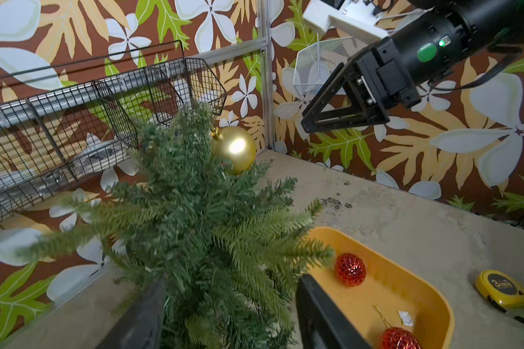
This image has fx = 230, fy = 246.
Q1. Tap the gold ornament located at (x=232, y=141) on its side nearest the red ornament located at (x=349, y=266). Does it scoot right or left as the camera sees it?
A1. left

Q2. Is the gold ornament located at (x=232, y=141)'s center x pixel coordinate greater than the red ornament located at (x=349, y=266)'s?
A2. no

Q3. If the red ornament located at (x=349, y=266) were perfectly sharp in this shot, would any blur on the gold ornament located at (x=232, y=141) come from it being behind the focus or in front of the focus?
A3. in front of the focus

